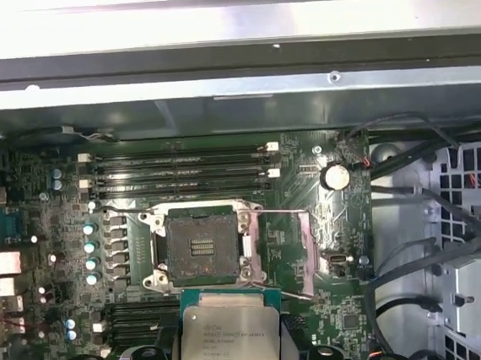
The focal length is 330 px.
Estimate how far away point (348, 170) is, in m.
0.280
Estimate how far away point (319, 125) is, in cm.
27.0
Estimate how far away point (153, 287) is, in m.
0.281
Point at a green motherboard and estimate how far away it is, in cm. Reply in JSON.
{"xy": [51, 238], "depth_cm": 28.0}
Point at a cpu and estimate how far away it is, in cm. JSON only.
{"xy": [231, 338], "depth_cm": 14.3}
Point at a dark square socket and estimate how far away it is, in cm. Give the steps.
Position in the image: (201, 243)
Edge pixels: (168, 250), (238, 245)
Apparent size = √((238 − 168)² + (250 − 245)²) = 70 px
True size ≈ 5.8 cm
Distance = focal length × true size ÷ apparent size = 330 × 5.8 ÷ 70 = 27.3 cm
